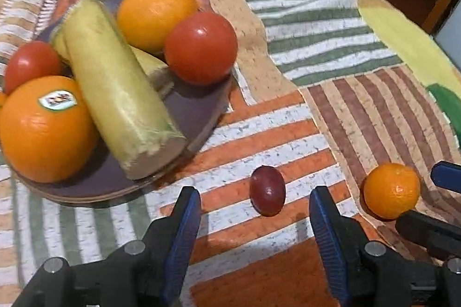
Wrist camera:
Query: Answer up or down. In the frame, which way is the loose mandarin from the dark plate at pixel (193,112)?
Result: down
Query: Would the dark red grape be narrow enough to fit between fingers spread 50 mm apart? True or false?
Result: true
Query: From the viewpoint of the camera, is the loose mandarin to the right or left of the dark plate at pixel (193,112)?
Result: right
Query: The dark red grape is the destination. Which way should the dark plate at pixel (193,112) be pushed: left or right?
Result: right
Query: Toward the dark red grape, does the dark plate at pixel (193,112) need to move up or down in the image?
Result: down
